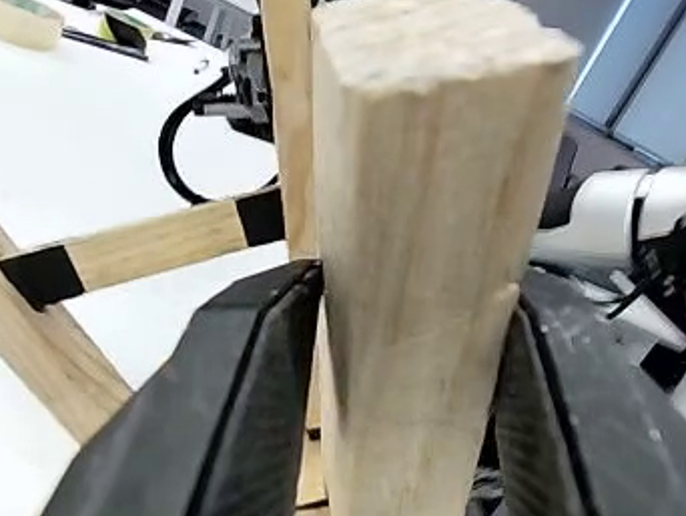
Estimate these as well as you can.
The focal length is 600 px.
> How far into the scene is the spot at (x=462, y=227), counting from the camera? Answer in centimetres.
7.3 centimetres
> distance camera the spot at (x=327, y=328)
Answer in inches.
3.9 inches
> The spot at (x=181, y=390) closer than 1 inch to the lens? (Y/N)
N
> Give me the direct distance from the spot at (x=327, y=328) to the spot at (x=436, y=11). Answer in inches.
2.0 inches
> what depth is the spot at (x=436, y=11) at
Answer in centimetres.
8.1 centimetres
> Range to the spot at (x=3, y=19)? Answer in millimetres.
859 millimetres
